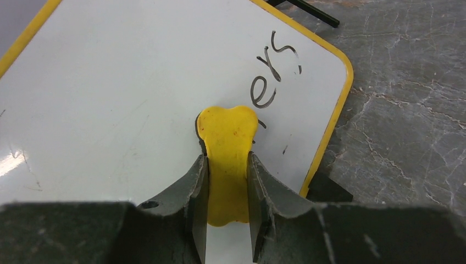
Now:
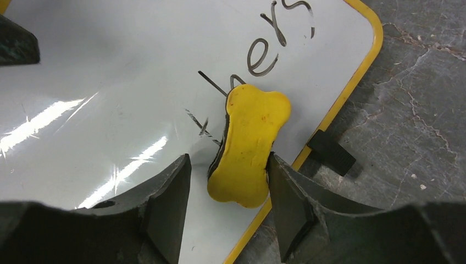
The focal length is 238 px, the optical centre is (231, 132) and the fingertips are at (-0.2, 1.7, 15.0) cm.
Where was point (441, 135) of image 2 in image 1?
[396, 165]
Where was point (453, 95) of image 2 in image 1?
[396, 132]
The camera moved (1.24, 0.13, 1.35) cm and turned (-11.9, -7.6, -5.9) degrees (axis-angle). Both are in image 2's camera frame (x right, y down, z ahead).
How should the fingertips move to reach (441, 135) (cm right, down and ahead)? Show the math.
In image 1: (396, 165)
Lens distortion: small
Corrected for the turn = (396, 165) rotated by (11.9, 7.6, 5.9) degrees = (442, 136)
Shift in x = 442 − 441 = 1 px, too small to triangulate
Depth by eye ≈ 14.1 cm
Right of the camera ≈ 12.6 cm
Down from the camera ≈ 0.2 cm
Offset = (right, down, depth) − fingertips = (12.6, 0.2, 14.1) − (-0.2, 1.7, 15.0) = (12.8, -1.5, -0.9) cm
Between the fingers? no
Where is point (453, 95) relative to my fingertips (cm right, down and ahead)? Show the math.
In image 1: (396, 132)
Lens distortion: small
Corrected for the turn = (396, 132) rotated by (11.9, 7.6, 5.9) degrees = (453, 100)
Shift in y = 100 − 95 = 5 px, too small to triangulate
Depth by eye ≈ 14.4 cm
Right of the camera ≈ 13.6 cm
Down from the camera ≈ -2.3 cm
Offset = (right, down, depth) − fingertips = (13.6, -2.3, 14.4) − (-0.2, 1.7, 15.0) = (13.8, -4.0, -0.6) cm
Between the fingers? no
